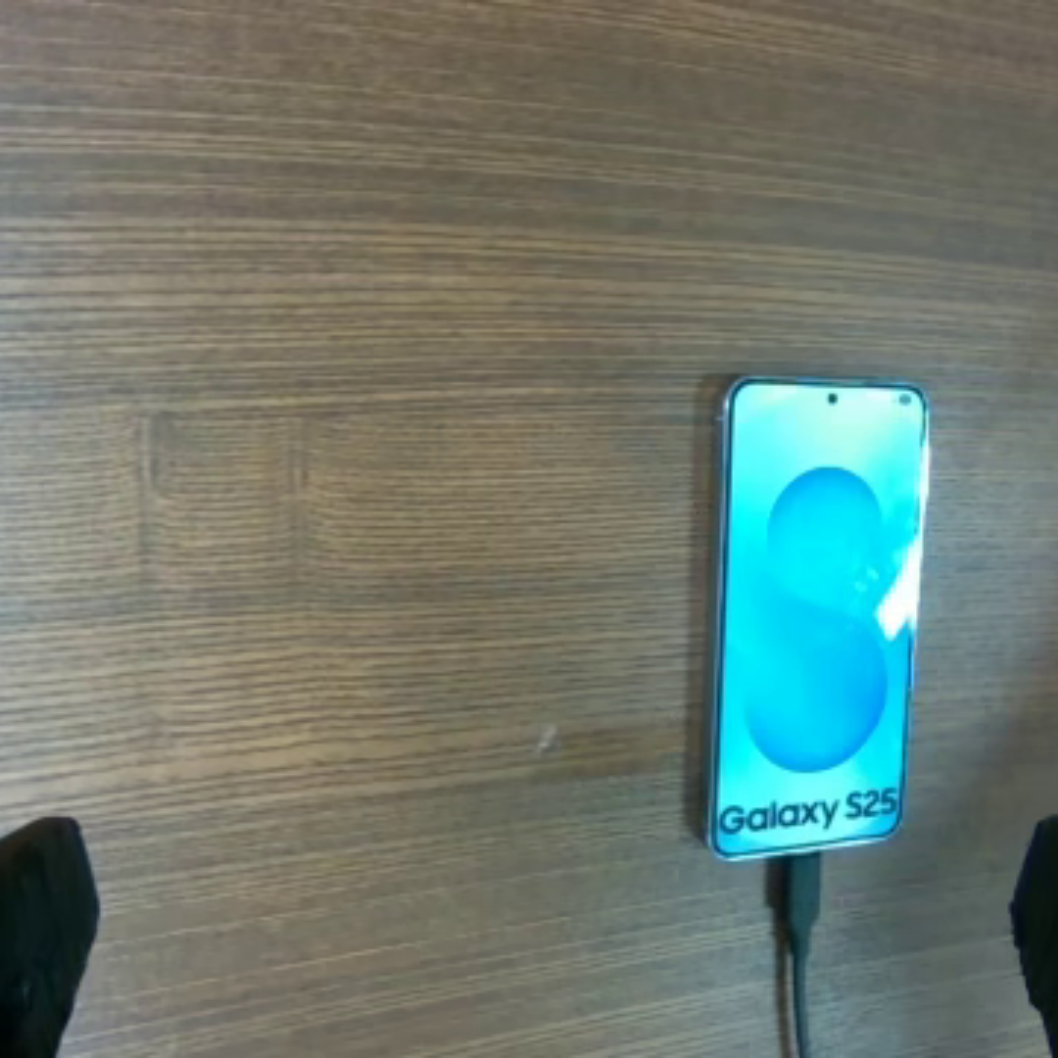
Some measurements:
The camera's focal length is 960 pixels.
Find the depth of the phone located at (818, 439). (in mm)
Approximately 287 millimeters
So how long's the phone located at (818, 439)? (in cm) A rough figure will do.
Approximately 15 centimeters
